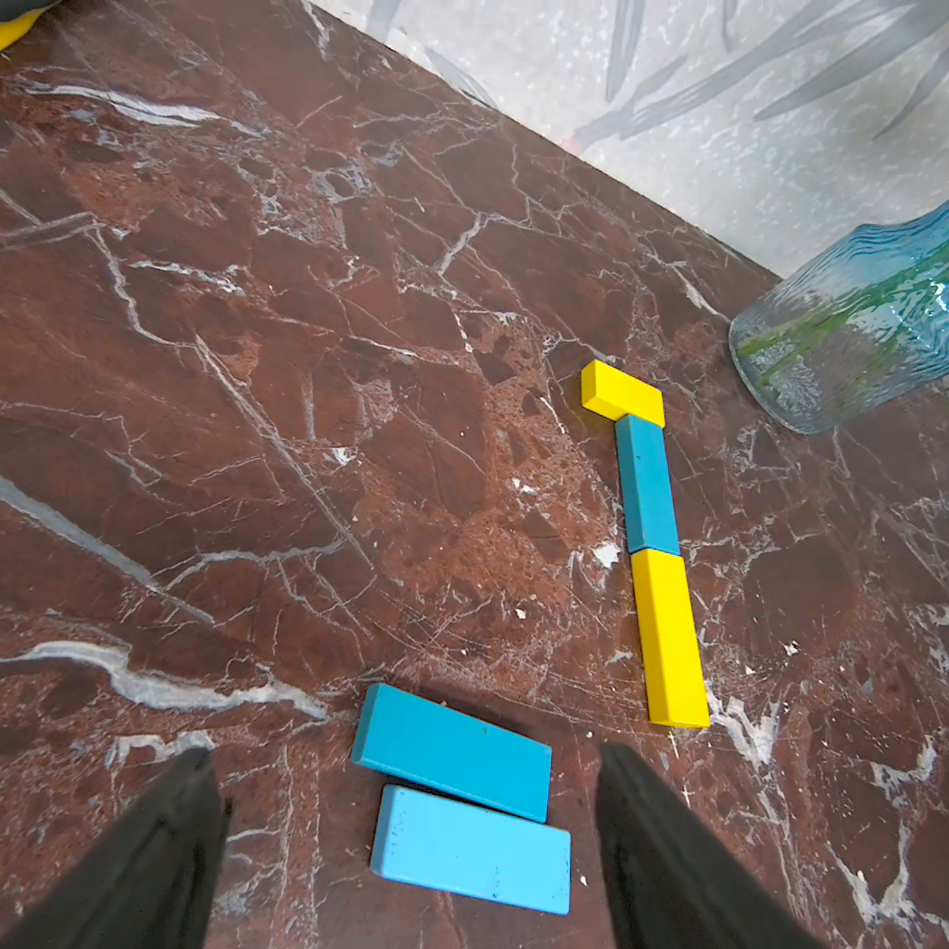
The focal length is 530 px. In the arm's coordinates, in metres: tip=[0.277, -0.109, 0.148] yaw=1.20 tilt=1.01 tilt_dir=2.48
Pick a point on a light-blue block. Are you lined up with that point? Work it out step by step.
Light-blue block: pixel (448, 845)
Going straight down, the gripper lands at: (257, 769)
Gap right in the image ~ 0.077 m
Gap up in the image ~ -0.026 m
Image right, in the arm's axes = (cos(yaw), sin(yaw)) = (cos(1.20), sin(1.20)) = (0.362, 0.932)
Image up, in the arm's axes = (-sin(yaw), cos(yaw)) = (-0.932, 0.362)
Move = gap right * image right + gap up * image up = 0.077 * (0.362, 0.932) + (-0.026) * (-0.932, 0.362) = (0.052, 0.062) m
Goal = tip + move = (0.277, -0.109) + (0.052, 0.062) = (0.329, -0.047) m
Length of the move = sqrt(0.052**2 + 0.062**2) = 0.081 m
Lined up (within 0.02 m)? 0.081 >= 0.02, so no
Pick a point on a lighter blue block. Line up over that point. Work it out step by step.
Lighter blue block: pixel (639, 436)
Going straight down, the gripper lands at: (257, 769)
Gap right in the image ~ 0.228 m
Gap up in the image ~ 0.184 m
Image right, in the arm's axes = (cos(yaw), sin(yaw)) = (cos(1.20), sin(1.20)) = (0.362, 0.932)
Image up, in the arm's axes = (-sin(yaw), cos(yaw)) = (-0.932, 0.362)
Move = gap right * image right + gap up * image up = 0.228 * (0.362, 0.932) + 0.184 * (-0.932, 0.362) = (-0.089, 0.279) m
Goal = tip + move = (0.277, -0.109) + (-0.089, 0.279) = (0.188, 0.170) m
Length of the move = sqrt((-0.089)**2 + 0.279**2) = 0.293 m
Lined up already (within 0.02 m)? 0.293 >= 0.02, so no
